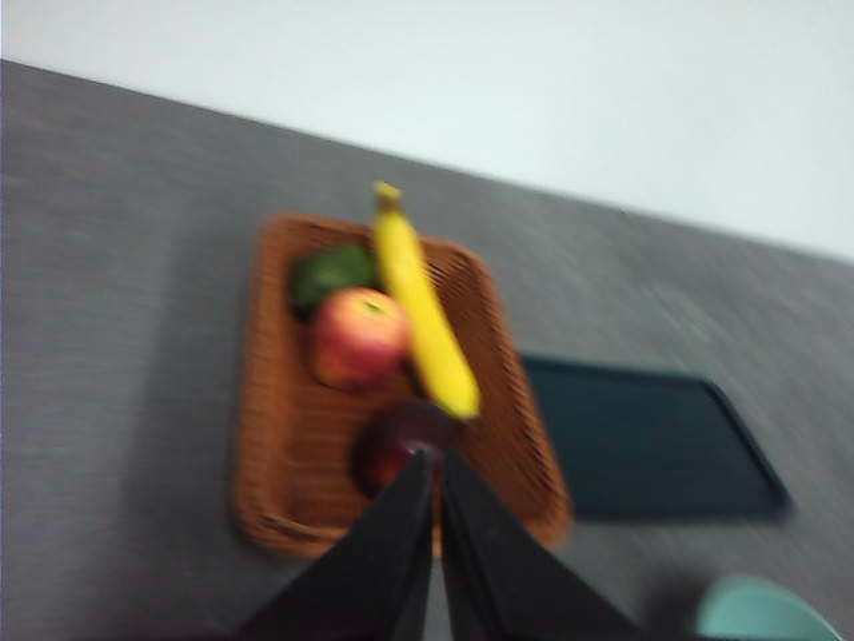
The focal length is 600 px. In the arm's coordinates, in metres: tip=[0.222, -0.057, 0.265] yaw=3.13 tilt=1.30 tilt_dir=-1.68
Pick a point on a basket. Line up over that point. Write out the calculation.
Basket: pixel (272, 454)
Where the gripper would land: below the picture
Offset right in the picture ≈ -0.038 m
Offset up in the picture ≈ 0.153 m
Picture right, in the arm's axes = (cos(yaw), sin(yaw)) = (cos(3.13), sin(3.13)) = (-1.000, 0.012)
Picture up, in the arm's axes = (-sin(yaw), cos(yaw)) = (-0.012, -1.000)
Move = offset right * picture right + offset up * picture up = -0.038 * (-1.000, 0.012) + 0.153 * (-0.012, -1.000) = (0.036, -0.153) m
New position = tip + move = (0.222, -0.057) + (0.036, -0.153) = (0.258, -0.210) m
Distance to move = sqrt(0.036^2 + (-0.153)^2) = 0.157 m
Lined up before the move (within 0.02 m)? 0.157 >= 0.02, so no
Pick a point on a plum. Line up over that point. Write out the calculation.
Plum: pixel (396, 441)
Where the gripper would land: below the picture
Offset right in the picture ≈ 0.029 m
Offset up in the picture ≈ 0.157 m
Picture right, in the arm's axes = (cos(yaw), sin(yaw)) = (cos(3.13), sin(3.13)) = (-1.000, 0.012)
Picture up, in the arm's axes = (-sin(yaw), cos(yaw)) = (-0.012, -1.000)
Move = offset right * picture right + offset up * picture up = 0.029 * (-1.000, 0.012) + 0.157 * (-0.012, -1.000) = (-0.031, -0.157) m
New position = tip + move = (0.222, -0.057) + (-0.031, -0.157) = (0.191, -0.214) m
Distance to move = sqrt((-0.031)^2 + (-0.157)^2) = 0.160 m
Lined up before the move (within 0.02 m)? 0.160 >= 0.02, so no
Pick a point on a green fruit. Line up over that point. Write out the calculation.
Green fruit: pixel (332, 273)
Where the gripper would land: below the picture
Offset right in the picture ≈ -0.030 m
Offset up in the picture ≈ 0.306 m
Picture right, in the arm's axes = (cos(yaw), sin(yaw)) = (cos(3.13), sin(3.13)) = (-1.000, 0.012)
Picture up, in the arm's axes = (-sin(yaw), cos(yaw)) = (-0.012, -1.000)
Move = offset right * picture right + offset up * picture up = -0.030 * (-1.000, 0.012) + 0.306 * (-0.012, -1.000) = (0.026, -0.306) m
New position = tip + move = (0.222, -0.057) + (0.026, -0.306) = (0.248, -0.363) m
Distance to move = sqrt(0.026^2 + (-0.306)^2) = 0.307 m
Lined up before the move (within 0.02 m)? 0.307 >= 0.02, so no
